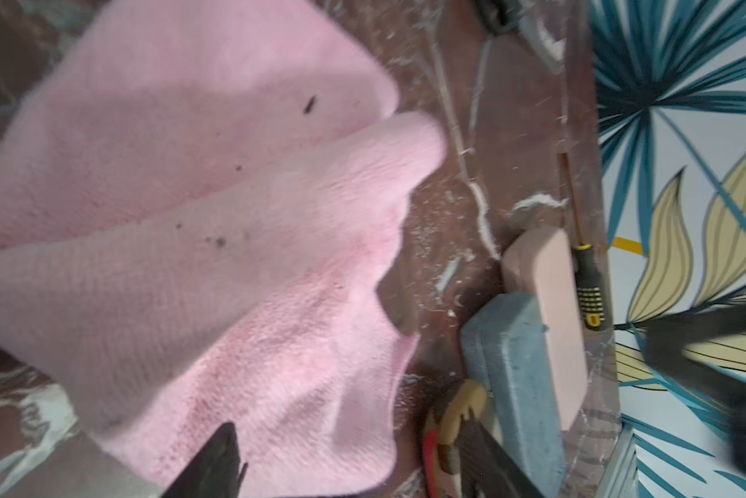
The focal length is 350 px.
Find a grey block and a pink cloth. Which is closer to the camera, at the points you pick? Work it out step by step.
Grey block: at (505, 351), depth: about 23.2 cm
Pink cloth: at (187, 122), depth: about 13.5 cm
Depths: 13.5 < 23.2
Answer: pink cloth
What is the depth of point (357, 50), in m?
0.166
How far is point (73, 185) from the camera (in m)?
0.114
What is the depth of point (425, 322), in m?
0.231
